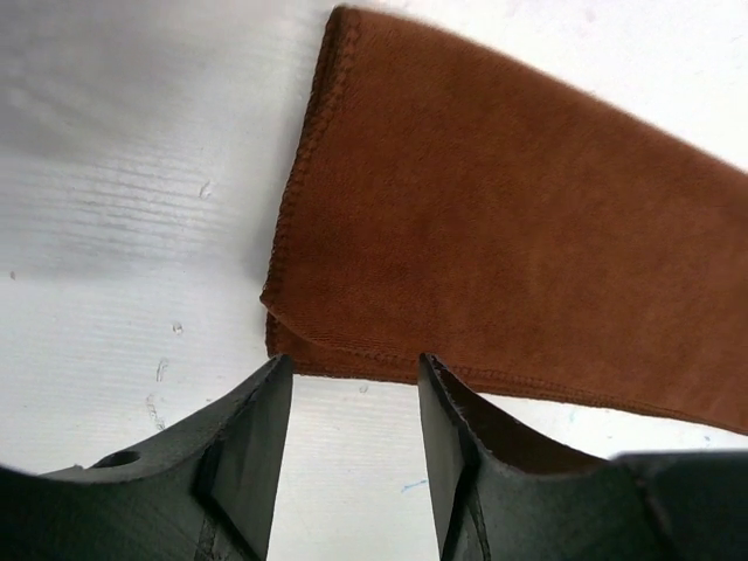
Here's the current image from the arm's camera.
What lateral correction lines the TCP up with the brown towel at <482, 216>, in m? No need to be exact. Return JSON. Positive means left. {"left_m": -0.05}
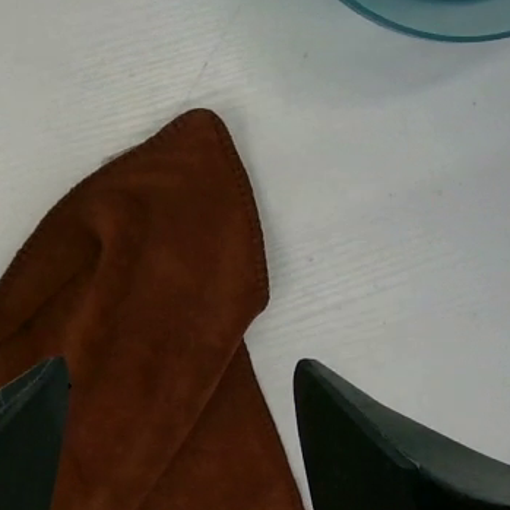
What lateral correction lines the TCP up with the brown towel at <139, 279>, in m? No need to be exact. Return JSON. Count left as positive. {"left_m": 0.02}
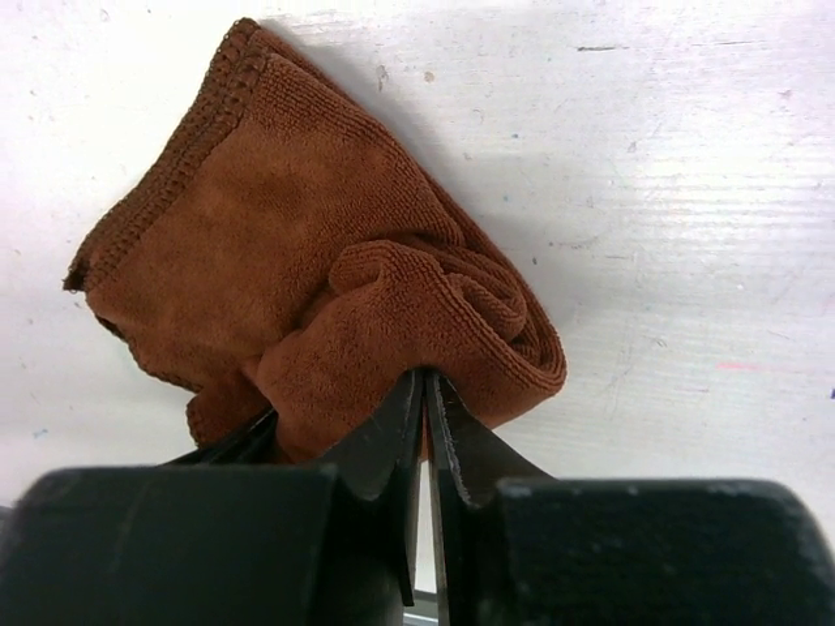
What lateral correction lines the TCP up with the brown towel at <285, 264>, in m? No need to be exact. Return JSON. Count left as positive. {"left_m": 0.05}
